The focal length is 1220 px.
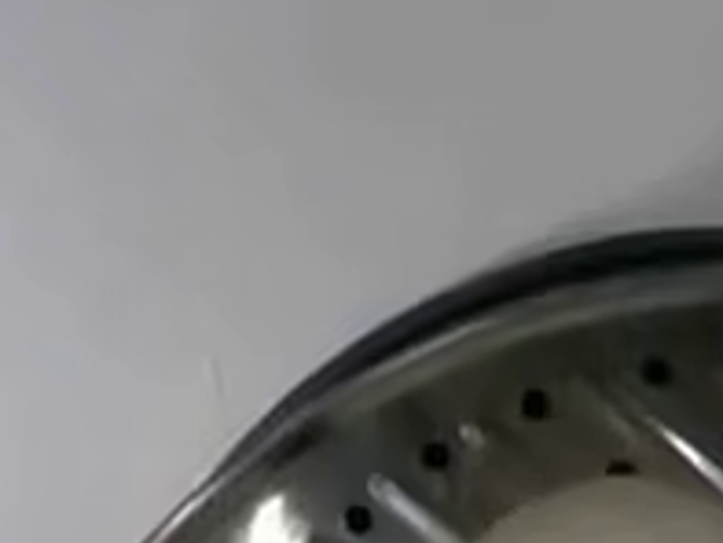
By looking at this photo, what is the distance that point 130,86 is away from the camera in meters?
0.423

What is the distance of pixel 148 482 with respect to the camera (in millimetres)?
428

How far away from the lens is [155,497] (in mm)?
427

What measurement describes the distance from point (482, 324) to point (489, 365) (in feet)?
0.223

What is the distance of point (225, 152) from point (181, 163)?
1.5cm

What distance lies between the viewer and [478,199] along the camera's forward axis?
0.414 m

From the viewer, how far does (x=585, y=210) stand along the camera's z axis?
1.346ft

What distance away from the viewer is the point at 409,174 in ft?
1.363

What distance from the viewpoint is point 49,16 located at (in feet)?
1.391

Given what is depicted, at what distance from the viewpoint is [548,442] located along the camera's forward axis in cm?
26.3

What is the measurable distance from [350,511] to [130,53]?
0.683 ft

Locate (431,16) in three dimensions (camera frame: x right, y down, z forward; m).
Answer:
(0.024, -0.083, 0.413)

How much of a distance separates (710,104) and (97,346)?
22.2cm

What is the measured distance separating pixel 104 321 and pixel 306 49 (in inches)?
4.44

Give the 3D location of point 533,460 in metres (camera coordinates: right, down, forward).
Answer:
(0.038, 0.042, 0.264)

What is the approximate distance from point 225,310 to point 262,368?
2.3 cm

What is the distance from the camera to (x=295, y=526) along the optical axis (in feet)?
0.891

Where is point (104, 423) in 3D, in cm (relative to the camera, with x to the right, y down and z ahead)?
(-8.5, 5.2, 42.8)
